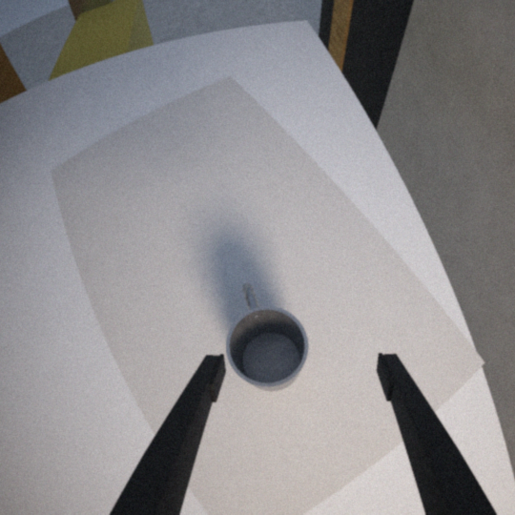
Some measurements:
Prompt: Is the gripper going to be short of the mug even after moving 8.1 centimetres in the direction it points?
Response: Yes.

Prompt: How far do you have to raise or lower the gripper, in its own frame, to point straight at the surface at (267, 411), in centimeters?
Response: Roughly 16.0 centimetres down.

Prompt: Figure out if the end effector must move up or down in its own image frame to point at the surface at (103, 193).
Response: Shift up.

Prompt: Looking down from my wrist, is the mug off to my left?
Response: Yes.

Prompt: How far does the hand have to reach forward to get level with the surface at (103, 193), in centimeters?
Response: It's 31.5 centimetres.

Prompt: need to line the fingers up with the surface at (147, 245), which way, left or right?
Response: Left, no doubt.

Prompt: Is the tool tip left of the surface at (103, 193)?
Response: No.

